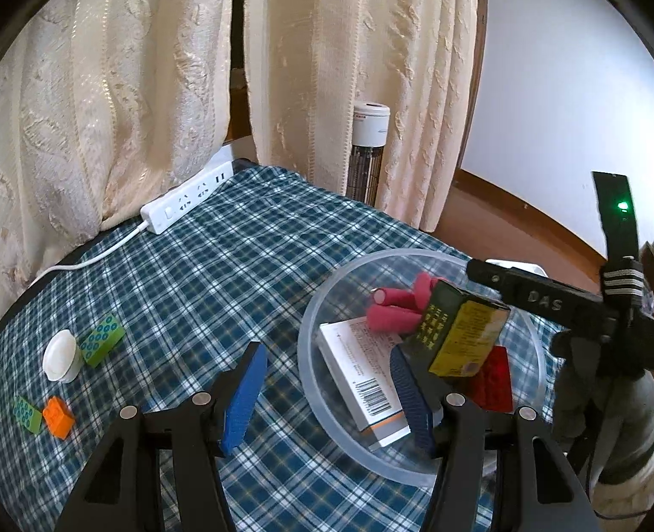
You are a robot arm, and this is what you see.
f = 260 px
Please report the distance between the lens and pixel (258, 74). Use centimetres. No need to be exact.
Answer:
40
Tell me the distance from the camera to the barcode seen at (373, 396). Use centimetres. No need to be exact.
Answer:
16
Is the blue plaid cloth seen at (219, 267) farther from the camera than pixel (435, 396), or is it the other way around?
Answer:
blue plaid cloth seen at (219, 267)
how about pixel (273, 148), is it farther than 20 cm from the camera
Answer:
yep
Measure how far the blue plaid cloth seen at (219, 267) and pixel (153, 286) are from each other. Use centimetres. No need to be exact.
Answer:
9
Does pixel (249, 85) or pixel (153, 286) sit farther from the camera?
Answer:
pixel (249, 85)
